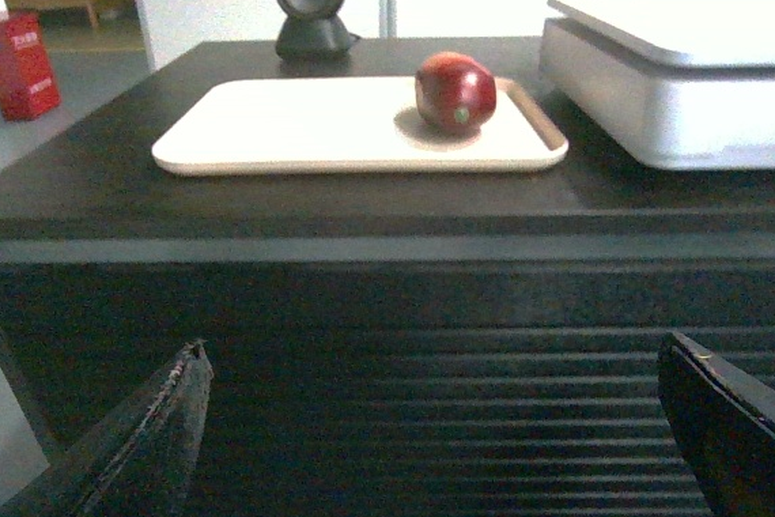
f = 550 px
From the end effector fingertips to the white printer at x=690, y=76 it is 302 mm.
